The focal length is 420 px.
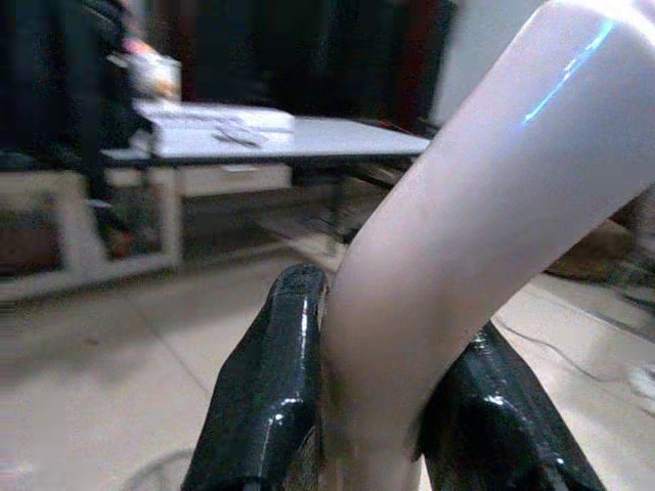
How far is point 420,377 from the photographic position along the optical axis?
0.06 meters

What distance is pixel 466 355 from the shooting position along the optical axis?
0.202 ft

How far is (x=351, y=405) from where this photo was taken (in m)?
0.07

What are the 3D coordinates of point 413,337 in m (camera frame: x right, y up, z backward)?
(0.012, -0.014, -0.060)

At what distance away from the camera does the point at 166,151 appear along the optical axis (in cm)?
90.6

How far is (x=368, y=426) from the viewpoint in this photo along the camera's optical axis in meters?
0.07

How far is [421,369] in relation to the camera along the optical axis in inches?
2.45

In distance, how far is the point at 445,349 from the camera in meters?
0.06

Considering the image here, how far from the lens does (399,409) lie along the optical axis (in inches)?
2.60

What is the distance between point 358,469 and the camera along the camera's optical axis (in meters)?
0.07
